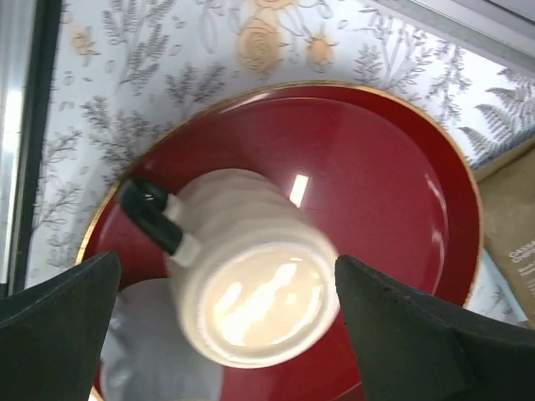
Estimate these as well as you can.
Q: For an observer opposite the camera and looking at it, does the handle seen at (149, 206) appear to the right of the mug seen at (250, 263)?
A: yes
Q: Would it be a mistake to describe the mug seen at (250, 263) as being to the right of the handle seen at (149, 206) in this photo?
A: no
